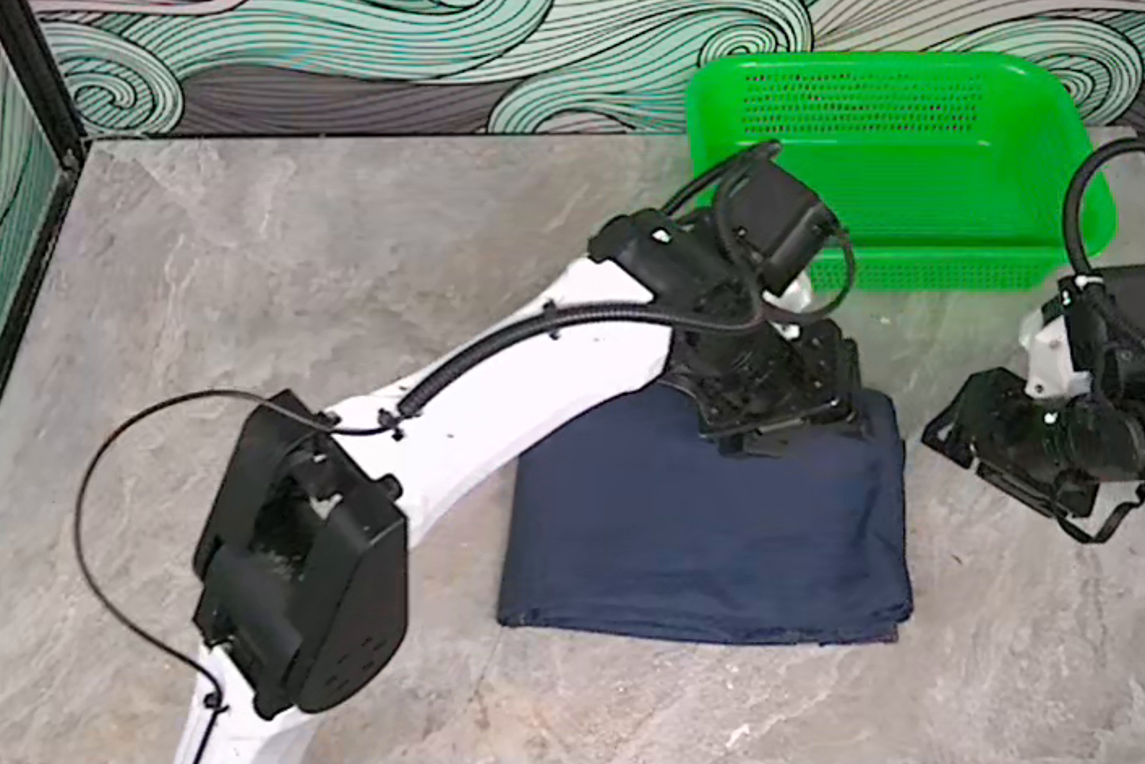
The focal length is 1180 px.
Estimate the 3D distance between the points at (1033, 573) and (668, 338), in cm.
49.8
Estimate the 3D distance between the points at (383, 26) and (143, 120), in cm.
30.2
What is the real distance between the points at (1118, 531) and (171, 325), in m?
0.81
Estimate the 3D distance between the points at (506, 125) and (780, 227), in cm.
64.1
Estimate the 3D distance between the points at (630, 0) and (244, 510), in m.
0.76
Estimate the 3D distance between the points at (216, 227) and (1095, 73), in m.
0.93
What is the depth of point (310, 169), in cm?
123.2
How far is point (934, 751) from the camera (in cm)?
84.6
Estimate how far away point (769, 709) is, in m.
0.87
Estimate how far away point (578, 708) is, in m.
0.87
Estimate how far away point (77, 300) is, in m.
1.12
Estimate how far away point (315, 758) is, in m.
0.84
